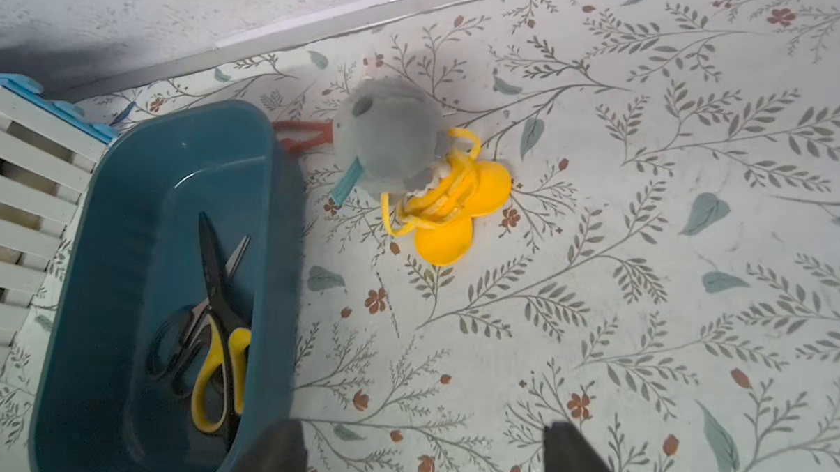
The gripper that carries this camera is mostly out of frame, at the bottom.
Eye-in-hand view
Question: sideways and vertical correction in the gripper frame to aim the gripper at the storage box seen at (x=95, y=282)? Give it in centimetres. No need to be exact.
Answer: left by 25 cm; down by 13 cm

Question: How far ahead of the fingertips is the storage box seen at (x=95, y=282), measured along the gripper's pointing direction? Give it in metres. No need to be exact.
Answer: 0.22 m

